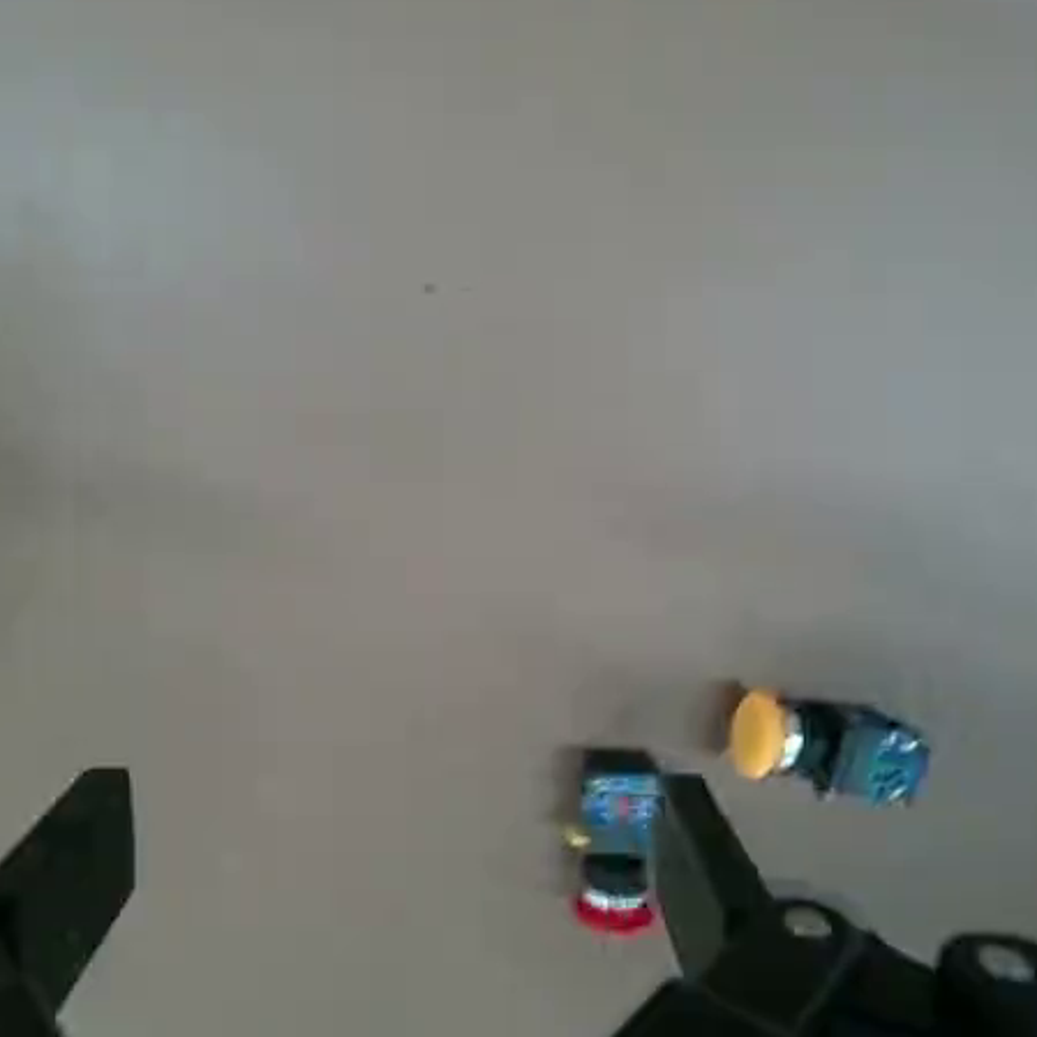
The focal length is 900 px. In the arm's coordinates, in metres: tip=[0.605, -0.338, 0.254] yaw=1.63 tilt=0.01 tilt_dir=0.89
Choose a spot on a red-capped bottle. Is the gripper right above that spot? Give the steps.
Red-capped bottle: at (613, 844)
Going straight down, the gripper lands at: (434, 531)
Error right in the image ≈ 0.081 m
Error up in the image ≈ -0.142 m
Image right, in the arm's axes = (cos(yaw), sin(yaw)) = (cos(1.63), sin(1.63)) = (-0.059, 0.998)
Image up, in the arm's axes = (-sin(yaw), cos(yaw)) = (-0.998, -0.059)
Move = error right × image right + error up × image up = 0.081 × (-0.059, 0.998) + (-0.142) × (-0.998, -0.059) = (0.137, 0.089) m
Goal = tip + move = (0.605, -0.338) + (0.137, 0.089) = (0.742, -0.249) m
Length of the move = √(0.137² + 0.089²) = 0.163 m
Lined up (within 0.02 m)? 0.163 ≥ 0.02, so no
